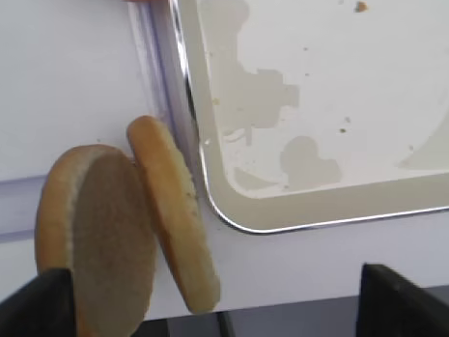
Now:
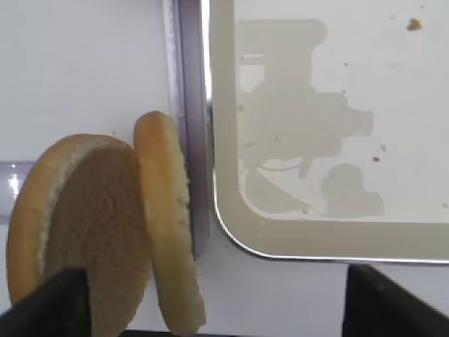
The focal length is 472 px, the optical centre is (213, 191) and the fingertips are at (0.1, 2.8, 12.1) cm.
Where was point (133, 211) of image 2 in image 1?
[132, 210]
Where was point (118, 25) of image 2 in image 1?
[89, 38]
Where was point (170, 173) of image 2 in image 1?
[175, 171]
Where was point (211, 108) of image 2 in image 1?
[193, 104]
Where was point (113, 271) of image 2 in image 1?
[126, 269]
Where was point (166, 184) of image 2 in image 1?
[175, 182]
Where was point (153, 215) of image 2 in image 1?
[167, 212]
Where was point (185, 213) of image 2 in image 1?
[195, 204]
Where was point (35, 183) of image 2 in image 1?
[51, 199]
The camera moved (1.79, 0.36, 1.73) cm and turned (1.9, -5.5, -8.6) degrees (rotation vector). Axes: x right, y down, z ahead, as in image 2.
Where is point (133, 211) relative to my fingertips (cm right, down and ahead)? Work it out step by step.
Same point in image 1: (132, 210)
Lens distortion: small
Corrected for the turn = (132, 210) rotated by (-1.9, 5.5, 8.6) degrees = (175, 216)
Disparity in x = 175 - 133 = 42 px
Pixels from centre = 175 - 213 = -38 px
Depth = (focal length * move right - pixels from centre * move ahead) / disparity = (472 * 1.79 - (-38) * 1.73) / 42 = (844.88 - (-65.74)) / 42 = 910.62 / 42 = 21.7 cm
Right of the camera = (x - centre x) * depth / focal length = (133 - 213) * 21.7 / 472 = -3.7 cm
Down from the camera = (y - centre y) * depth / focal length = (211 - 191) * 21.7 / 472 = 0.9 cm
Offset = (right, down, depth) - fingertips = (-3.7, 0.9, 21.7) - (0.1, 2.8, 12.1) = (-3.8, -1.9, 9.6) cm
Between the fingers? no
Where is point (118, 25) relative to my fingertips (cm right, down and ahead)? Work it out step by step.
Same point in image 1: (89, 38)
Lens distortion: small
Corrected for the turn = (89, 38) rotated by (-1.9, 5.5, 8.6) degrees = (159, 45)
Disparity in x = 159 - 118 = 41 px
Pixels from centre = 159 - 213 = -54 px
Depth = (focal length * move right - pixels from centre * move ahead) / disparity = (472 * 1.79 - (-54) * 1.73) / 41 = (844.88 - (-93.42)) / 41 = 938.3 / 41 = 22.9 cm
Right of the camera = (x - centre x) * depth / focal length = (118 - 213) * 22.9 / 472 = -4.6 cm
Down from the camera = (y - centre y) * depth / focal length = (25 - 191) * 22.9 / 472 = -8.1 cm
Offset = (right, down, depth) - fingertips = (-4.6, -8.1, 22.9) - (0.1, 2.8, 12.1) = (-4.7, -10.9, 10.8) cm
Between the fingers? no
